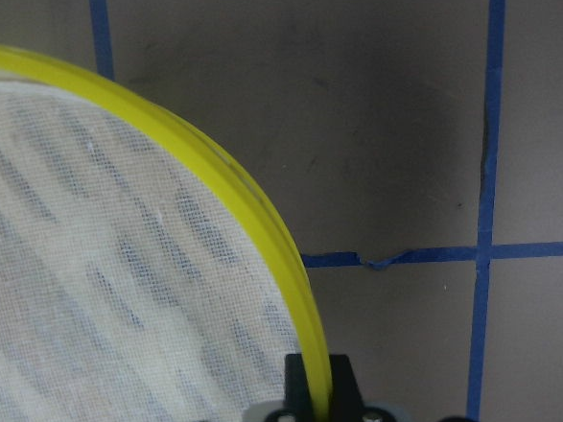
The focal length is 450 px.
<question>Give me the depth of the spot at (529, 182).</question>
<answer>About 11.5 inches.</answer>
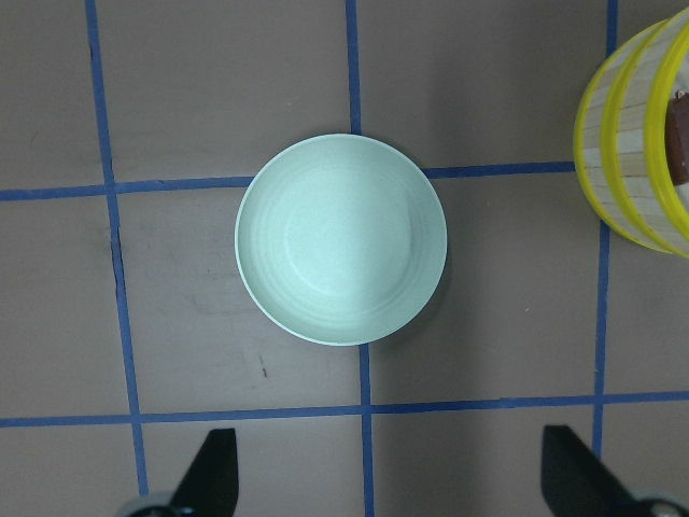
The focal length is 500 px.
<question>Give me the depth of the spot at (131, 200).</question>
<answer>About 19.2 inches.</answer>
